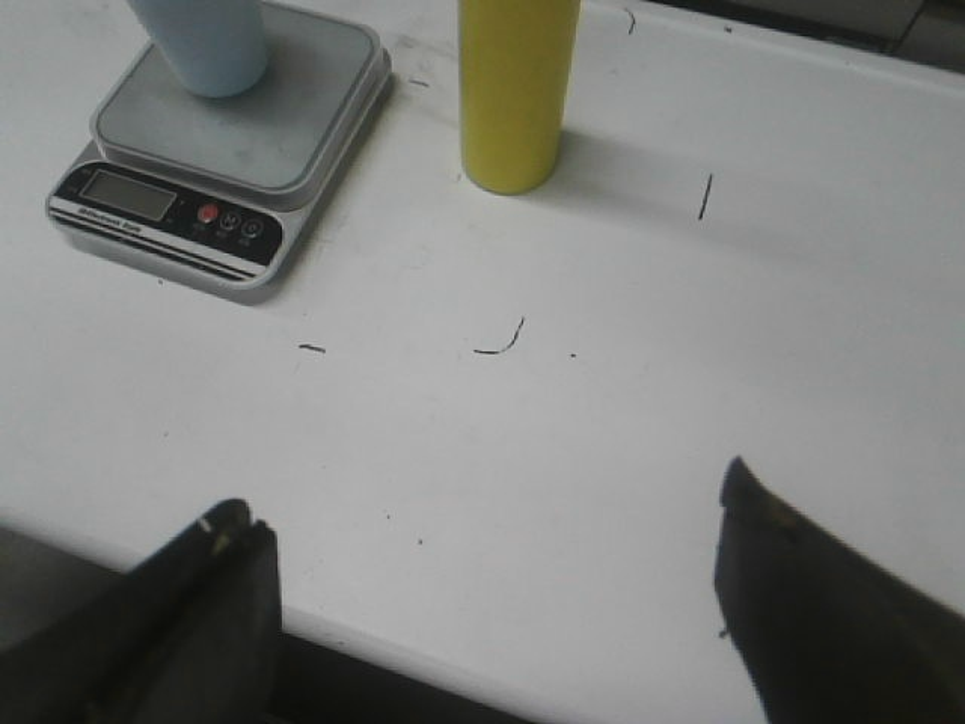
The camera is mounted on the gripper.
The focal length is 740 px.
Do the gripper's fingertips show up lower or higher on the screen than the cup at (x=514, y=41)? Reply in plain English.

In the 2D image, the gripper's fingertips appear lower than the cup at (x=514, y=41).

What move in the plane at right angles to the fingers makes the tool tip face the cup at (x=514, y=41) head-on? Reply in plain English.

Slide 13 millimeters right and 82 millimeters up.

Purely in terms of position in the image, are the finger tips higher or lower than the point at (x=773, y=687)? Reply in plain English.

In the image, the finger tips appear higher than the point at (x=773, y=687).

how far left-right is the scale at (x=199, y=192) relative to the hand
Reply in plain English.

I'd say 170 millimeters left.

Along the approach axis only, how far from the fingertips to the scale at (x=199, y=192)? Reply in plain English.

Estimated 347 millimeters.

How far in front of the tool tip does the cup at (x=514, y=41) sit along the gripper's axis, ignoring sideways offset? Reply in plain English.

298 millimeters.

